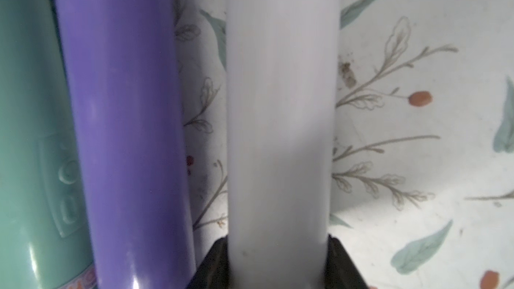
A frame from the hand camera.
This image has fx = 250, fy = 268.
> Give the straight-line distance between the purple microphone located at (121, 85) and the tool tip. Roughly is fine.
3 inches
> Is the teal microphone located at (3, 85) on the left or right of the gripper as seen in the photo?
left
